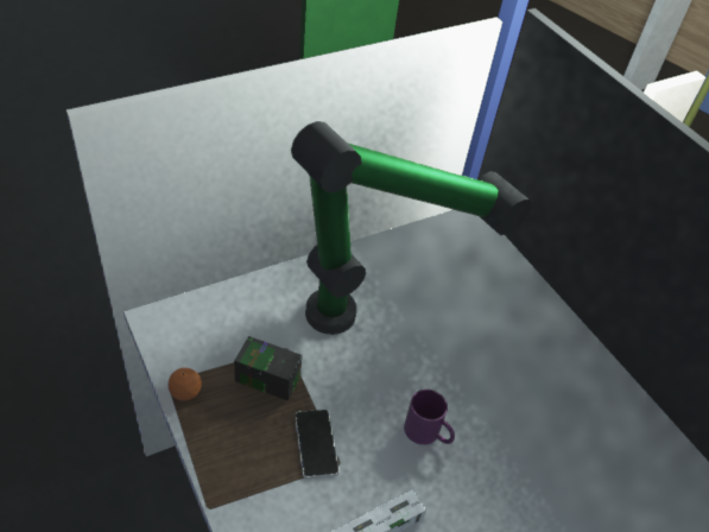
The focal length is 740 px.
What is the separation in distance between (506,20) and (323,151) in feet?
5.402

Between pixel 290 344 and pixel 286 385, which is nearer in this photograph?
pixel 286 385

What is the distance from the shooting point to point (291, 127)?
1.666 m

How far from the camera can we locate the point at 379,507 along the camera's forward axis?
53.71 inches

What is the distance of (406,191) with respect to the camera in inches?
55.00

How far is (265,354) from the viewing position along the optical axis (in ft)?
5.012

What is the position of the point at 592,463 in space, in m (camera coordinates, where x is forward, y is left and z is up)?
(1.520, -0.477, -0.399)

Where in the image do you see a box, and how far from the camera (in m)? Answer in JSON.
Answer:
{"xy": [267, 368], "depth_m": 1.504}

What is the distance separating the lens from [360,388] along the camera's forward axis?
62.42 inches

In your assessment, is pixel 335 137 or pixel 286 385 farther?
pixel 286 385

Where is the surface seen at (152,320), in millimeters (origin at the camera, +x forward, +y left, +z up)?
(1654, 457, -122)

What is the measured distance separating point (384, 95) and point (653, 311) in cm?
75.4

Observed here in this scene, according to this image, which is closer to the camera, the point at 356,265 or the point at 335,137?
the point at 335,137

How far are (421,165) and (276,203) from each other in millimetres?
514

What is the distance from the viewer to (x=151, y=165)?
60.92 inches

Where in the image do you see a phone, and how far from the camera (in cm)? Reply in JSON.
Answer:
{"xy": [316, 444], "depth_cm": 147.4}

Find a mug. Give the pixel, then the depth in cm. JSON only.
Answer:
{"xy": [428, 409], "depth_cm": 153.6}

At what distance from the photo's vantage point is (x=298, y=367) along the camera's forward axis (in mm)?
1542

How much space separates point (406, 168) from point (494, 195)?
205 millimetres

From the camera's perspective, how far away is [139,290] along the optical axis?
178.8 centimetres
